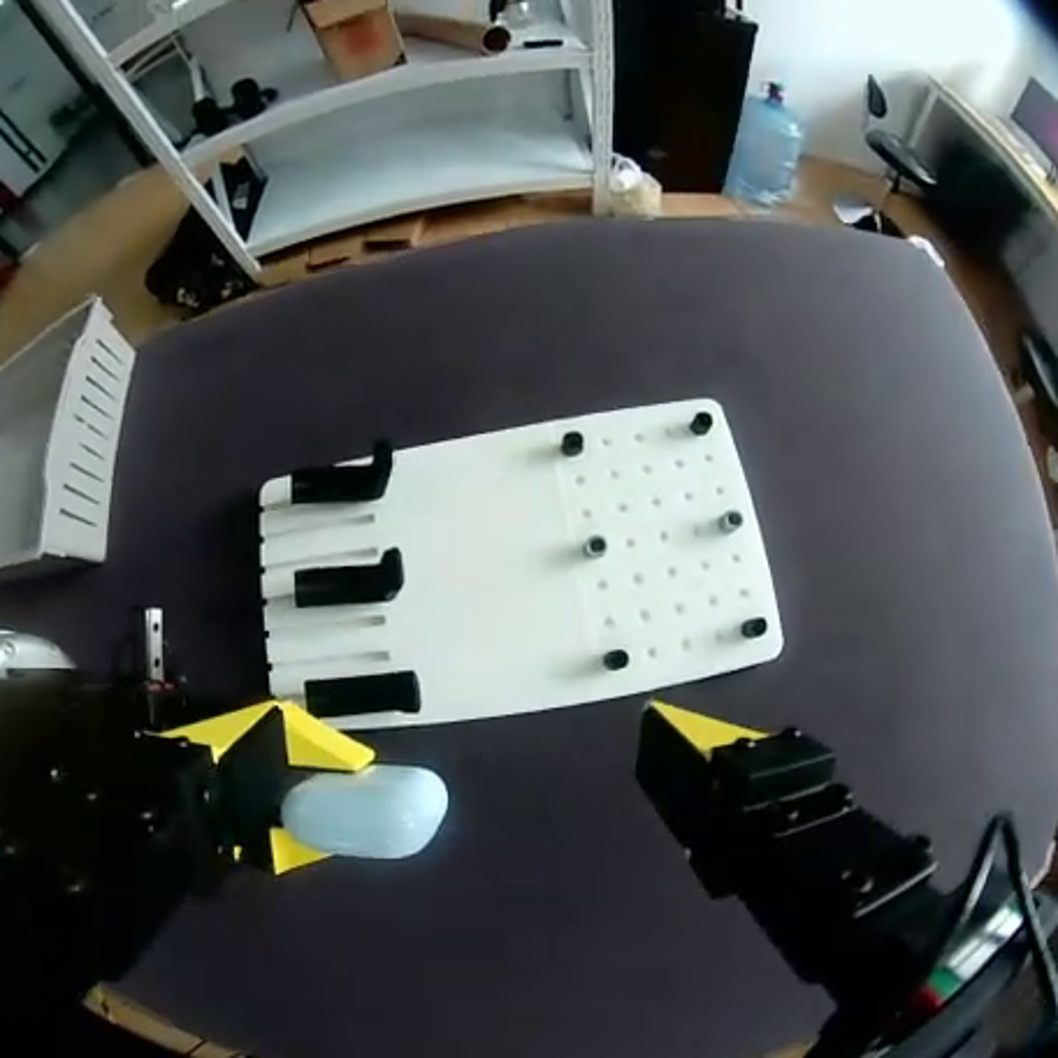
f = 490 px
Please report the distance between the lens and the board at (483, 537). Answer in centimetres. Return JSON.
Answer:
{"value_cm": 27.1}
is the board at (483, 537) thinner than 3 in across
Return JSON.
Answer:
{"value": false}
